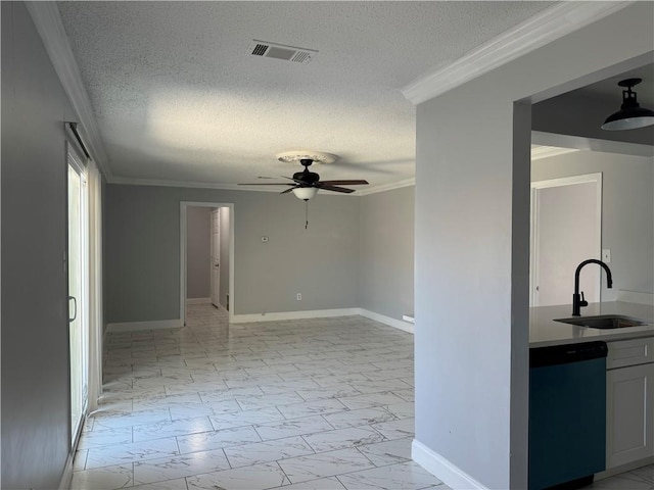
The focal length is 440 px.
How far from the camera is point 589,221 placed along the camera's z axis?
535cm

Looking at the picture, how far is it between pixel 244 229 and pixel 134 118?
4374mm

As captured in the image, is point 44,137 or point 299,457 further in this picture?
point 299,457

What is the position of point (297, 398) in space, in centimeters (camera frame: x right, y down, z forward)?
(-28, 146, 416)

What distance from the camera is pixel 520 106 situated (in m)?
2.25

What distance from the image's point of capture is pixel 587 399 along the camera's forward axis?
2.58 metres

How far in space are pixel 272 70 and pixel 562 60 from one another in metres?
1.55

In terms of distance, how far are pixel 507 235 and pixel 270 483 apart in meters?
2.01

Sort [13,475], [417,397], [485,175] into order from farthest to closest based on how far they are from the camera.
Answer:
[417,397]
[485,175]
[13,475]

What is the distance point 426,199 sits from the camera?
291 cm

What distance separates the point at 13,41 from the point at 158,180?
19.8 ft

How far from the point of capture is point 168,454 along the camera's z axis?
9.93 feet

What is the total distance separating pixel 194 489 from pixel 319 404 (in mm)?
1593

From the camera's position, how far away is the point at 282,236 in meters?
8.23

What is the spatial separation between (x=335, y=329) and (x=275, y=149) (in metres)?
3.70

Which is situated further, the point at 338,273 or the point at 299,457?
the point at 338,273

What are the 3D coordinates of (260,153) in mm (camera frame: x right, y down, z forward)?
(-768, -1050, 5027)

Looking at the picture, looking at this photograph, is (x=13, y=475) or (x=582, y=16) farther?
(x=582, y=16)

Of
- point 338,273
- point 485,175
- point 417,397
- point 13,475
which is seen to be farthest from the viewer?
point 338,273

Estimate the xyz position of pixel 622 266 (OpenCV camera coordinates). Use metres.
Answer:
(2.67, 0.20, 3.95)

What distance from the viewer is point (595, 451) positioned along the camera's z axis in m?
2.63

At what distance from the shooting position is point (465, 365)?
2543mm

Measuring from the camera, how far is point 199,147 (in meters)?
4.74
